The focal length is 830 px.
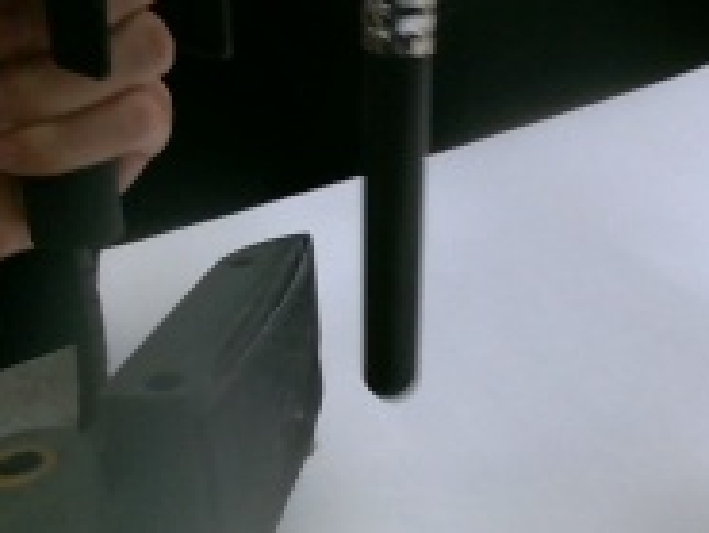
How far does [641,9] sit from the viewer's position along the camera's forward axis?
112.6 centimetres

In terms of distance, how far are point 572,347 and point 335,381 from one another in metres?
0.11

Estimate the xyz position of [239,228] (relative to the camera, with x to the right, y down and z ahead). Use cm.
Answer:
(-7.2, -2.6, 56.9)

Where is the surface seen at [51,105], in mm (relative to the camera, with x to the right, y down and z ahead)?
(-69, -38, 206)

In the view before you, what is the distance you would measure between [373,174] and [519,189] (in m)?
0.39

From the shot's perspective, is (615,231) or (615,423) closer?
(615,423)

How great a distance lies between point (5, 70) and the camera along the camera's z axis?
0.670ft

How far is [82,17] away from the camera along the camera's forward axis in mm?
176

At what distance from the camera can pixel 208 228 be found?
58.0 cm

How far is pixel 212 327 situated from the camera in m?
0.08

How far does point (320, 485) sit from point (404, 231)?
0.700ft

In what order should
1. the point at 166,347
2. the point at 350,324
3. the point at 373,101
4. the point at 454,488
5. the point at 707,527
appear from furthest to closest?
the point at 350,324, the point at 454,488, the point at 707,527, the point at 373,101, the point at 166,347

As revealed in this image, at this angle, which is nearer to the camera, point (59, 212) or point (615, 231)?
point (59, 212)

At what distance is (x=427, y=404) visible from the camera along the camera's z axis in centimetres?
37.1

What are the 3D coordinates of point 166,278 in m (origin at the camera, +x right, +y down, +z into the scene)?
(-0.110, 0.006, 0.532)

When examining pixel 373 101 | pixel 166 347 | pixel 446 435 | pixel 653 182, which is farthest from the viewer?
pixel 653 182

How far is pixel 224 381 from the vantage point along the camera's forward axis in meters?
0.07

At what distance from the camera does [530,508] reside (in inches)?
11.99

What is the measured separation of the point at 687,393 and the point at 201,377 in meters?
0.30

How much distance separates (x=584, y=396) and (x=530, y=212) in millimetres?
172

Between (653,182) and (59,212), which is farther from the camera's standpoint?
(653,182)

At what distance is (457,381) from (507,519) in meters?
0.09

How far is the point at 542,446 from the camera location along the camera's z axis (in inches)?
12.95
